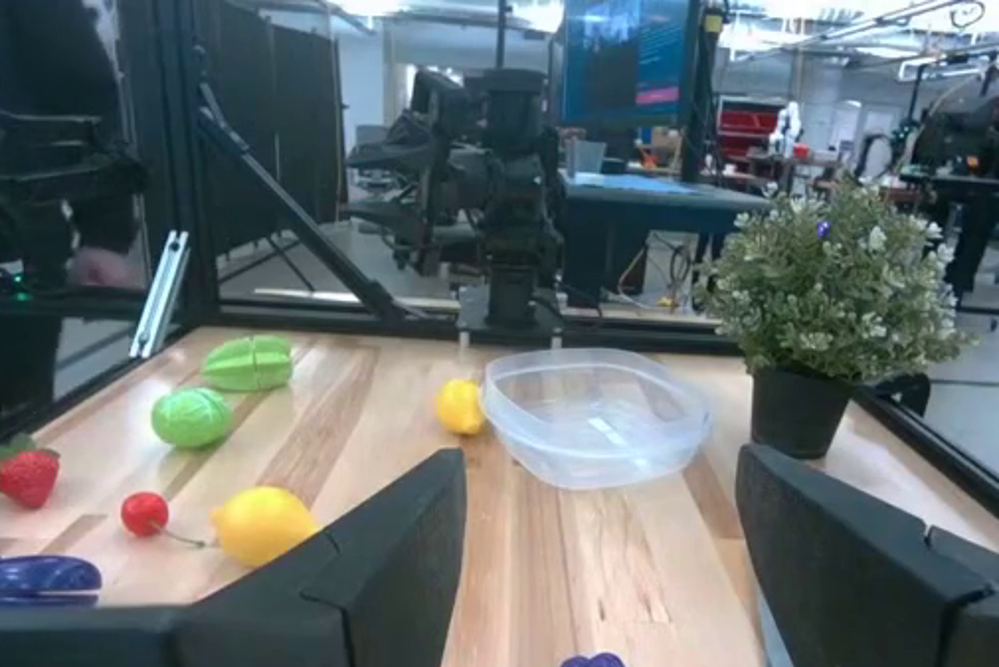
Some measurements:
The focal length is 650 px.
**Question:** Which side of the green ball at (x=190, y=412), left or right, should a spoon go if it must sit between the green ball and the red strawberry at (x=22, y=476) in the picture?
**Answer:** left

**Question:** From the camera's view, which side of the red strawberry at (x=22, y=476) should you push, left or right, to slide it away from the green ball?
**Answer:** right

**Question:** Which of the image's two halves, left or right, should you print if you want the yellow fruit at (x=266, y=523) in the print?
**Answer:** left

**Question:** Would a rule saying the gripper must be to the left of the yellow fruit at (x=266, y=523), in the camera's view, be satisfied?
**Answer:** no

